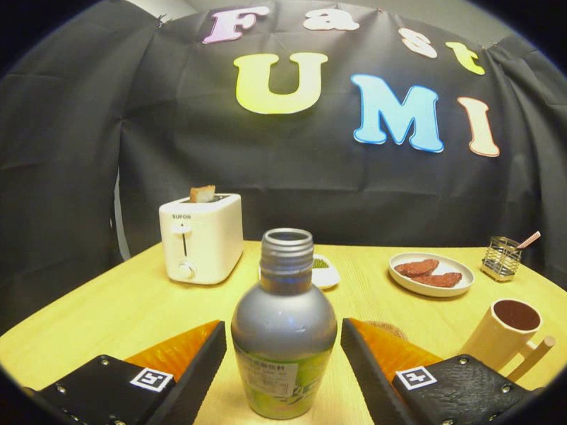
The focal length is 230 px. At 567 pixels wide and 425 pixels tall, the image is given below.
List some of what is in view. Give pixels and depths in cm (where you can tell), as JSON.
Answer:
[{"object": "tabletop", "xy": [123, 309], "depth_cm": 26.8}, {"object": "cup", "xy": [504, 332]}, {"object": "toaster", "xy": [200, 242], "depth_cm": 34.5}, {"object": "small dish", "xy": [326, 274], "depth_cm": 42.1}, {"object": "bottle", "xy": [284, 322], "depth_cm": 9.7}, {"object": "coaster", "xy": [388, 328]}]

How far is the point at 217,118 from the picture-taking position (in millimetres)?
646

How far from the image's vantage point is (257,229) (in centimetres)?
68.8

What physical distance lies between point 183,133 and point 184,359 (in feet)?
2.417

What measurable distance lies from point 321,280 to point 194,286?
22.8 cm

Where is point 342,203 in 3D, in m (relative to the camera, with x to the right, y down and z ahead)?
(0.170, -0.031, 0.660)

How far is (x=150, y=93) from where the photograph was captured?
64.1cm

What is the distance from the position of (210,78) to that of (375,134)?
1.892 feet

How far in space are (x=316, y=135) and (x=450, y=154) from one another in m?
0.461

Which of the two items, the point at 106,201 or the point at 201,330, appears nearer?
the point at 201,330

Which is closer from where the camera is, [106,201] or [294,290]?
[294,290]

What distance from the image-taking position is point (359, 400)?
0.141 meters

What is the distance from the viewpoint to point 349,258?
526 mm

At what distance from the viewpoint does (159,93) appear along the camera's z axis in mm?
640

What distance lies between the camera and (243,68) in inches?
24.44

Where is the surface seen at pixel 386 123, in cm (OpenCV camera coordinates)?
(31.5, -32.5, 61.9)

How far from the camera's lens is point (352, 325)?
0.422 feet
